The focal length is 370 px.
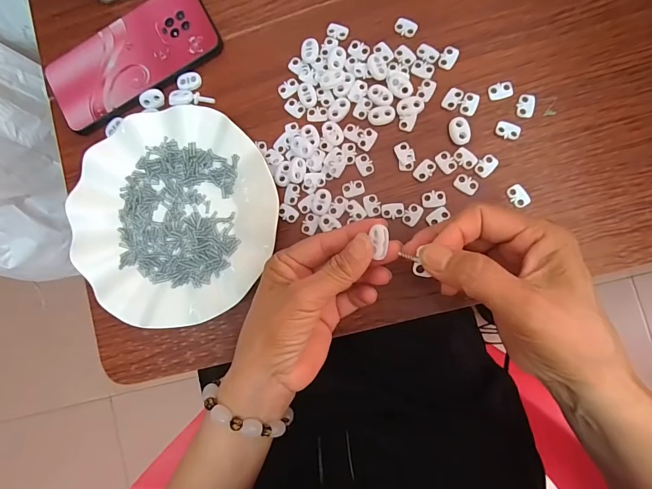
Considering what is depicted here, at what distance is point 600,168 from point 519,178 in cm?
6.3

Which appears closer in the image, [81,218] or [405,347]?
[81,218]

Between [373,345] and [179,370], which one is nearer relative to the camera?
[179,370]

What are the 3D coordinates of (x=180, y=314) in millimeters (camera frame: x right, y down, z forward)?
(-123, 59, 300)

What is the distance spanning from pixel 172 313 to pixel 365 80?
260 millimetres

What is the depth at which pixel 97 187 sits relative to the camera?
1.050 feet

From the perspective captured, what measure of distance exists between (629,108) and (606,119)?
17 millimetres

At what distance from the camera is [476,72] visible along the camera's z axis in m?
0.319

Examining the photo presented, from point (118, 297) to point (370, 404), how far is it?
27.3cm

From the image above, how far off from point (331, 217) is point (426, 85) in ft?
0.453

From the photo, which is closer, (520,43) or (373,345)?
(520,43)

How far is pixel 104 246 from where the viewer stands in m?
0.318

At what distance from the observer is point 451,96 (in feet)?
1.044

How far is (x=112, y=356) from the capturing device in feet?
1.080

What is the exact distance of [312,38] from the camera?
0.325 m

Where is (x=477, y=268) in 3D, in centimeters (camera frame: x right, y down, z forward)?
(7.8, 1.2, 19.8)

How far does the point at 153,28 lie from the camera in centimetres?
32.9

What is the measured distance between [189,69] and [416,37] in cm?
20.6

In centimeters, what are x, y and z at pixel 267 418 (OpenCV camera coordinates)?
(-4.0, 11.5, 24.1)

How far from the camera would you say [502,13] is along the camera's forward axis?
322mm

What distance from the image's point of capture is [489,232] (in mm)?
228
